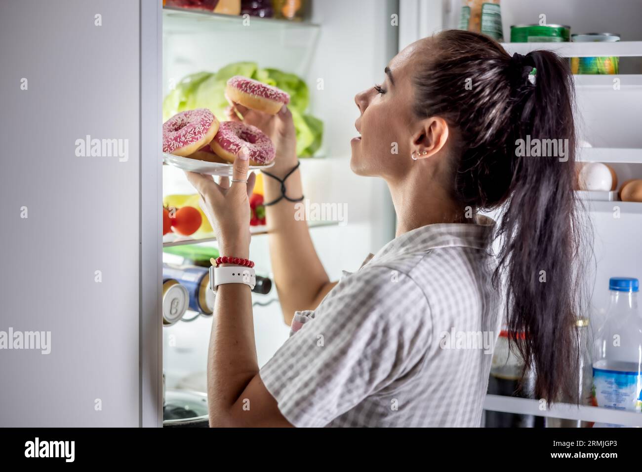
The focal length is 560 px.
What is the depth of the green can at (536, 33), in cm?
106.9
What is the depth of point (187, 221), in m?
0.987
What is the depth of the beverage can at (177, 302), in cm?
90.0
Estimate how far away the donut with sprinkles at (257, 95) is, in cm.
100.5
